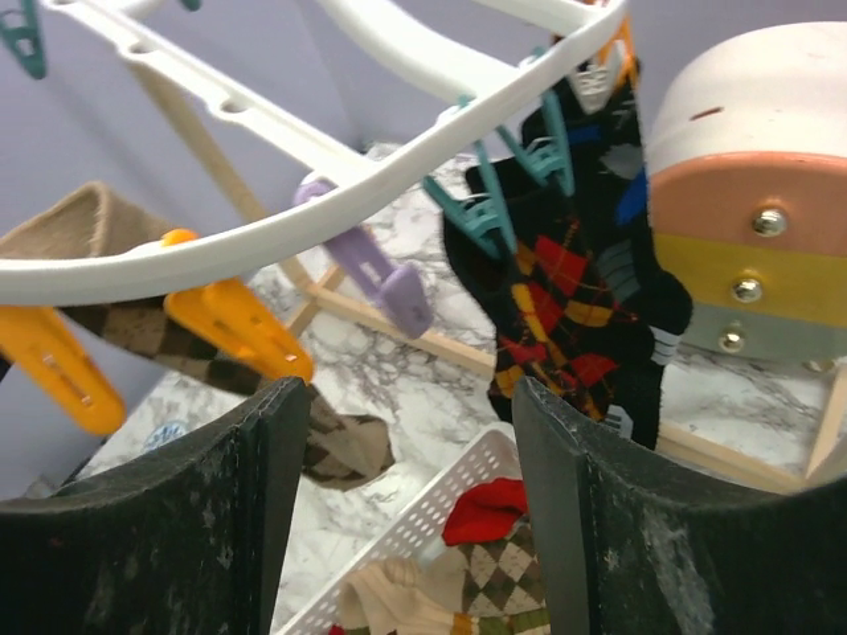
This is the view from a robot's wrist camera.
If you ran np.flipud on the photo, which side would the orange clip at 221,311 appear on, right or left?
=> left
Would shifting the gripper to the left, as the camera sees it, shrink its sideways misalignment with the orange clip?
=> yes
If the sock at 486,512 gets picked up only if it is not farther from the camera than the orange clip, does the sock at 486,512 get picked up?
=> no
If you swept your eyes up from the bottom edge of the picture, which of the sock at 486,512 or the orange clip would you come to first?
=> the sock
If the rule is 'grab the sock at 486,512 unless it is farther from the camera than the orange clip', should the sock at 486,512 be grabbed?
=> no
